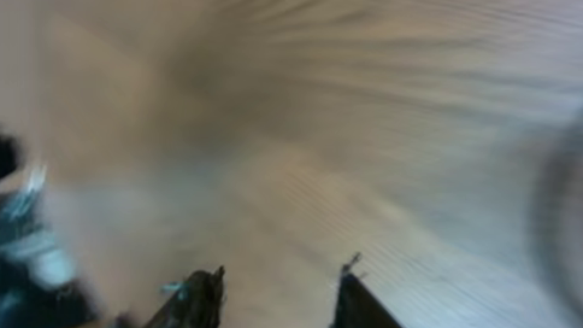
1. Give me the depth of the spot at pixel [170, 142].
Options: 99.1 centimeters | 210.3 centimeters | 46.7 centimeters | 446.5 centimeters
46.7 centimeters
2. Which one's nearer, the spot at pixel [57, 77] or the spot at pixel [158, 302]?
Options: the spot at pixel [57, 77] | the spot at pixel [158, 302]
the spot at pixel [158, 302]
3. Give me the difference in range between the spot at pixel [153, 34] and the spot at pixel [258, 200], the first being farther.
Options: 43.8 centimeters | 9.8 centimeters | 20.7 centimeters
9.8 centimeters
4. Is the spot at pixel [352, 171] more remote from the camera than the spot at pixel [446, 129]?
Options: No | Yes
Yes
